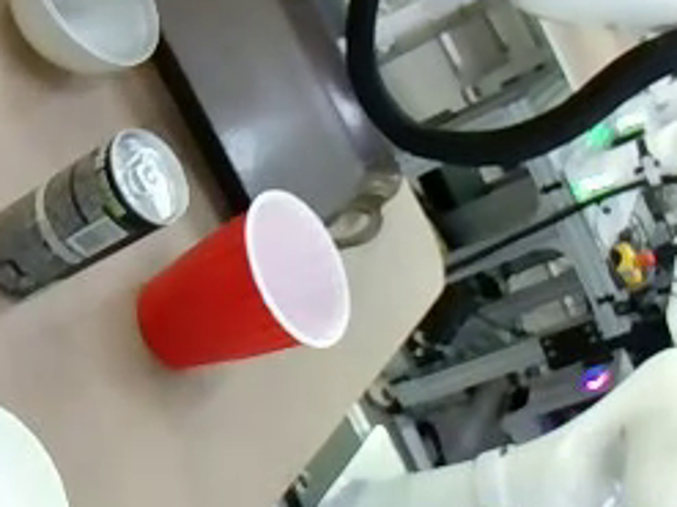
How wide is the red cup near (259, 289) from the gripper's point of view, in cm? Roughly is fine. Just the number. 8
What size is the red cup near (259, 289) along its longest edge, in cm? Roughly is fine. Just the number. 12
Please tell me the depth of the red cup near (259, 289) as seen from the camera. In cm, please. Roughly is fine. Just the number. 54
